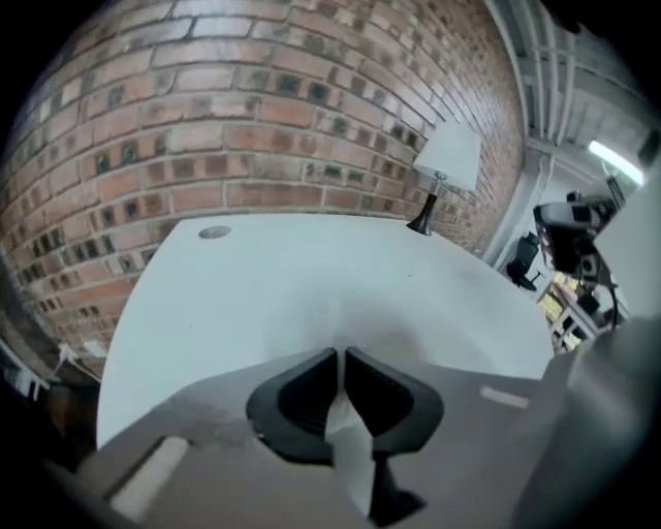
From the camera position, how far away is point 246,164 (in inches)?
10.34

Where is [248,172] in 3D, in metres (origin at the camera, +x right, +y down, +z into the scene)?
(-0.189, -0.210, 0.273)

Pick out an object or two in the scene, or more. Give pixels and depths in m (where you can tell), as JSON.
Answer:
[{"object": "brick wall", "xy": [257, 114]}, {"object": "table", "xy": [310, 269], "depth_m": 0.198}]

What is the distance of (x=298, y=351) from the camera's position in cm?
10.9

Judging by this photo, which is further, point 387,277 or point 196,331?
point 387,277

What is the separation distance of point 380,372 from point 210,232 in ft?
1.022

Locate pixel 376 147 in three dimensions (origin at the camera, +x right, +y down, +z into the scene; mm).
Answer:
(112, -351, 368)

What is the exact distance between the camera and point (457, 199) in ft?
2.420

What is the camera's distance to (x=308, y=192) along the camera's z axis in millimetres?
368

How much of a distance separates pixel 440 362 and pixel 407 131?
1.964 feet

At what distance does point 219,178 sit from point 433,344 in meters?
0.447

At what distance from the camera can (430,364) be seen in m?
0.121

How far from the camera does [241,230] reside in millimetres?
250

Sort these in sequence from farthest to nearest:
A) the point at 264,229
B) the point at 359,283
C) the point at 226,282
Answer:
1. the point at 264,229
2. the point at 359,283
3. the point at 226,282

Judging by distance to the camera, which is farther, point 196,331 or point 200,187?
point 200,187

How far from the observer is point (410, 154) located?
0.429 m

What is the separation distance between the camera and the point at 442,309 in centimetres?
18.1
